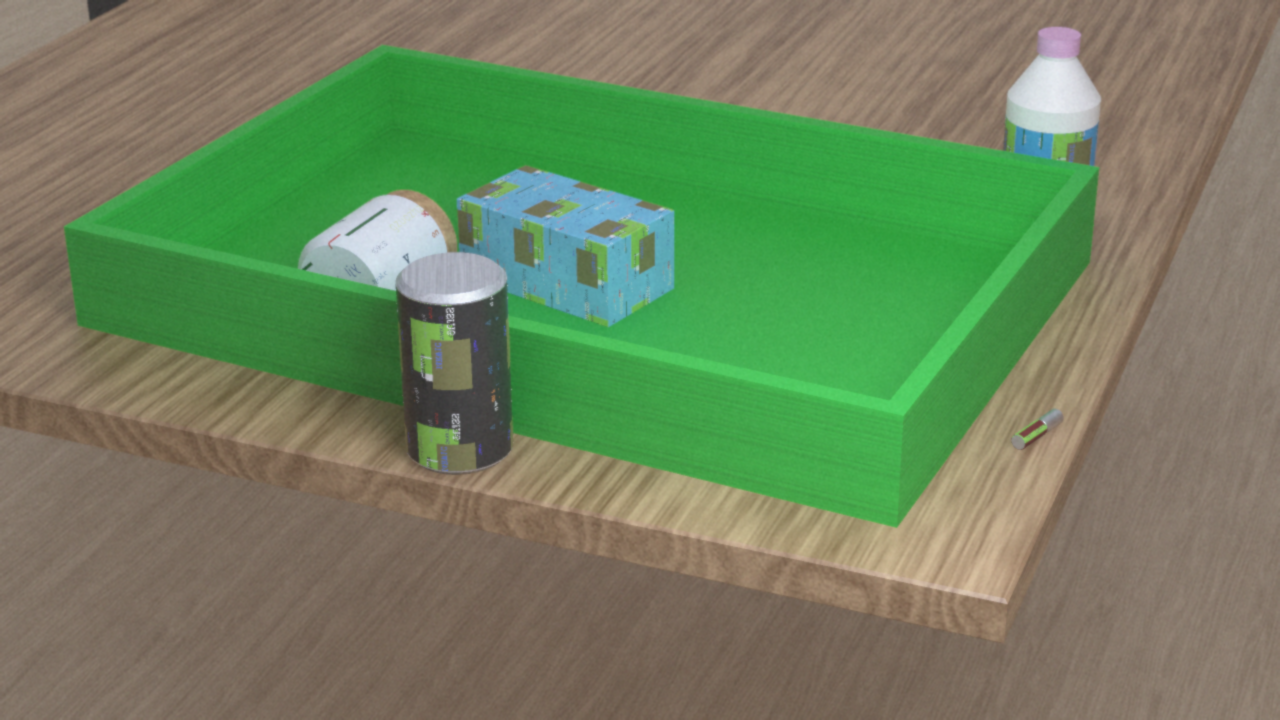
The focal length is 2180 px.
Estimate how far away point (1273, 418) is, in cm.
266.4
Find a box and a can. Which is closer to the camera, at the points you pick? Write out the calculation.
Box: pixel (571, 243), depth: about 148.2 cm
Can: pixel (455, 362), depth: about 128.5 cm
Depths: 128.5 < 148.2
Closer: can
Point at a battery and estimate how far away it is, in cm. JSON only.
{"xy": [1037, 429], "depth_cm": 135.2}
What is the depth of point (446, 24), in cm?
205.7
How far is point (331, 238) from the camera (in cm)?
145.0
